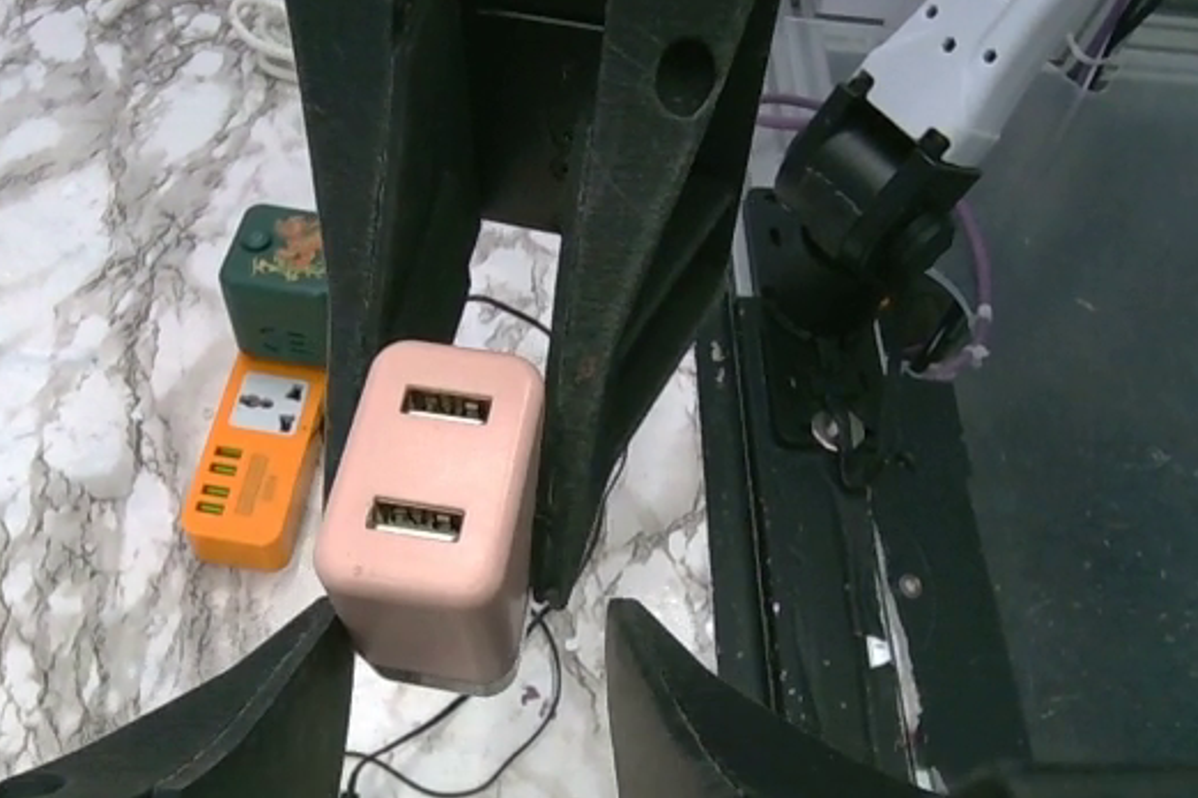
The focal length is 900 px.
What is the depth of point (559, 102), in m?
0.160
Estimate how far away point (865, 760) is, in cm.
43.4
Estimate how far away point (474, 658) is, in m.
0.133
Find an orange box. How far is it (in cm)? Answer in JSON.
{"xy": [254, 472], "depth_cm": 44.2}
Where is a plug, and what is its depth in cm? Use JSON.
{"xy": [424, 550], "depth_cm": 11.7}
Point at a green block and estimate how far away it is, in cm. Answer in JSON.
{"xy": [274, 286], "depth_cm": 42.2}
